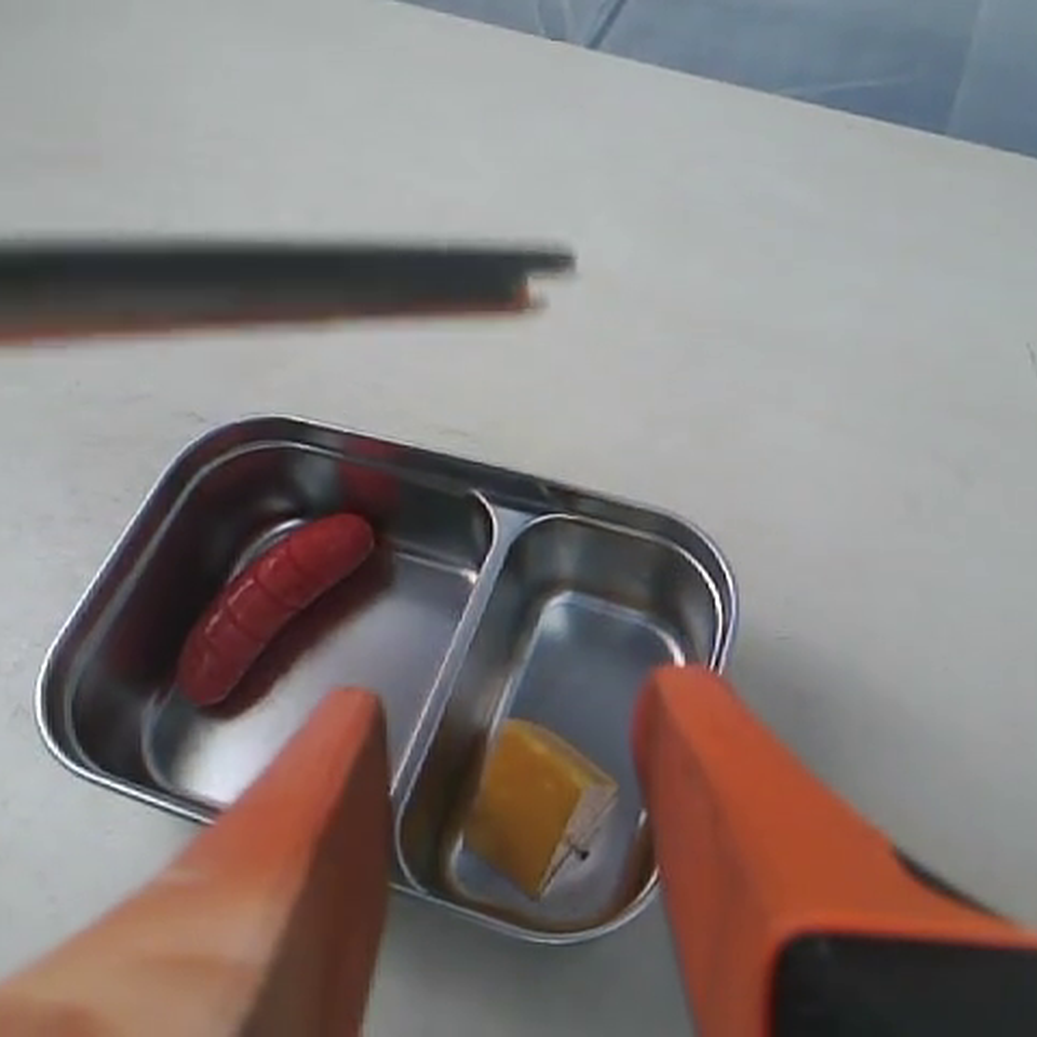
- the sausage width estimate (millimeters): 26
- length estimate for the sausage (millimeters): 94
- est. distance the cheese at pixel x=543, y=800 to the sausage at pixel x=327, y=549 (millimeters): 139
